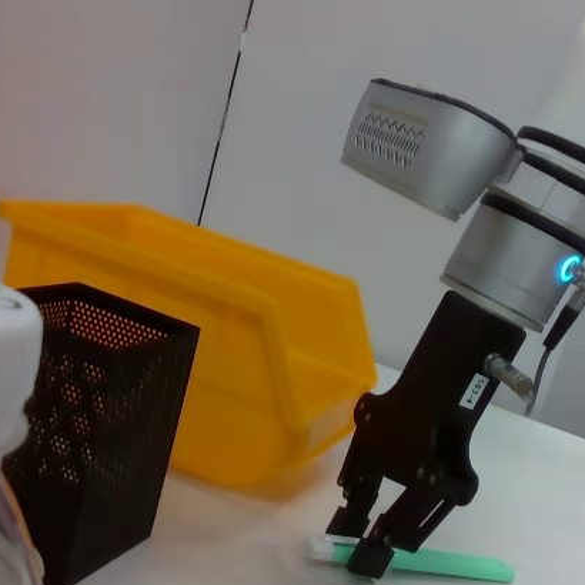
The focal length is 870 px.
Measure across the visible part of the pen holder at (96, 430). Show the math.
Real span ≈ 13.1 cm
Edges: (80, 579), (112, 296)
Apparent span = √((112 − 80)² + (579 − 296)²) = 285 px
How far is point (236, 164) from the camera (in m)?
0.90
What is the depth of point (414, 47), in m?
0.83
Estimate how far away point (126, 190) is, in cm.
76.4
